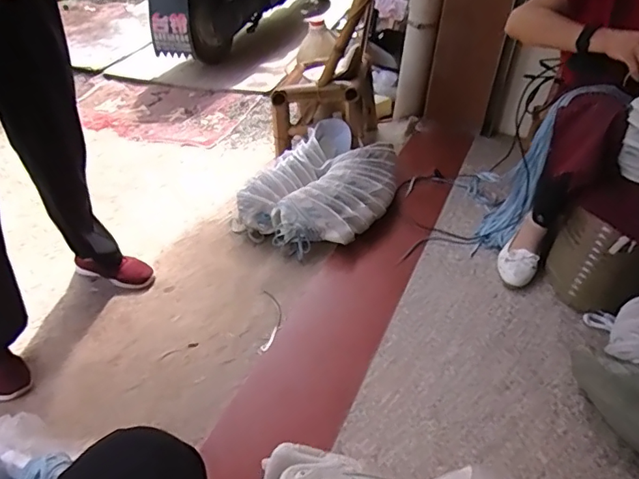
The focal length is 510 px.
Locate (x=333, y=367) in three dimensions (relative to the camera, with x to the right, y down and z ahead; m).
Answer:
(0.030, 0.267, 1.068)

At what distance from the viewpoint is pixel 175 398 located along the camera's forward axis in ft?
3.447

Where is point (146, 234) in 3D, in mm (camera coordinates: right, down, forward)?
(-524, -15, 1556)

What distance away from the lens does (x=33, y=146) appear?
102.8 centimetres

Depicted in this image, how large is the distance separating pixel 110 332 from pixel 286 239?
488mm

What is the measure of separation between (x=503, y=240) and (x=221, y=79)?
184.1cm

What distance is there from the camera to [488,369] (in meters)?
1.076

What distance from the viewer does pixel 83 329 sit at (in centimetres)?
124.1

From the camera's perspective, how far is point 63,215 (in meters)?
1.188

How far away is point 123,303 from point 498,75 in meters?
1.325

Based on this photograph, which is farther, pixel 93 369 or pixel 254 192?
pixel 254 192

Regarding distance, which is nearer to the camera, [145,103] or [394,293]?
[394,293]

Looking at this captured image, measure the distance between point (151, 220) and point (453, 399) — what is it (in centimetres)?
106.9

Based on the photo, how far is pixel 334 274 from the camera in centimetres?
128.0

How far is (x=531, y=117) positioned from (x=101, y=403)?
133.3 cm

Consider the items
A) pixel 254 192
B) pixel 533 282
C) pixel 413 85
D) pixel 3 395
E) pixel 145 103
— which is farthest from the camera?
pixel 145 103

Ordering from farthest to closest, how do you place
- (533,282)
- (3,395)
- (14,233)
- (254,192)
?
(14,233) > (254,192) > (533,282) > (3,395)

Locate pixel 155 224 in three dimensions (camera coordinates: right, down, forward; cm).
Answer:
(-51.3, -4.8, 160.4)

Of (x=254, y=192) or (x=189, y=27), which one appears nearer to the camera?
(x=254, y=192)

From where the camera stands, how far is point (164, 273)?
1350 mm

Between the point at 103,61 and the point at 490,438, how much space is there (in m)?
2.466

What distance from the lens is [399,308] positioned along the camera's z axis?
120.2 centimetres

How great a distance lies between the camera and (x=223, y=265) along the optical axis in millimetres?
1372
